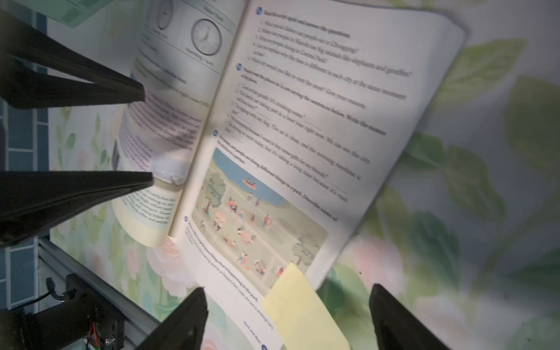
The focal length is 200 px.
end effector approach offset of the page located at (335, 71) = 108 mm.
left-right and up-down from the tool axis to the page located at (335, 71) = 41 mm right / 90 mm up.
